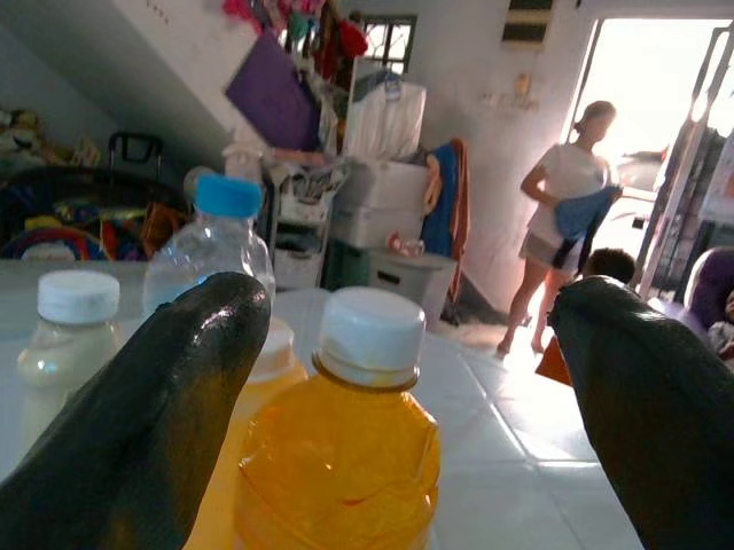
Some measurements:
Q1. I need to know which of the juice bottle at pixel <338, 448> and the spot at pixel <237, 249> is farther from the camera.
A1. The spot at pixel <237, 249>.

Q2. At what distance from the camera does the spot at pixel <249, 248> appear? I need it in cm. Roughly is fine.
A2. 21 centimeters.

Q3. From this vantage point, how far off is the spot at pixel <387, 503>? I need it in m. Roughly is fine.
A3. 0.13 meters.

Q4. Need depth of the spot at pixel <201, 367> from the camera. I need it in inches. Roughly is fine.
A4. 3 inches.

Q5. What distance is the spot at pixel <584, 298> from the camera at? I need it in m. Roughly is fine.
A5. 0.09 meters.

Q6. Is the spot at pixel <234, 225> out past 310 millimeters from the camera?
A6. No.

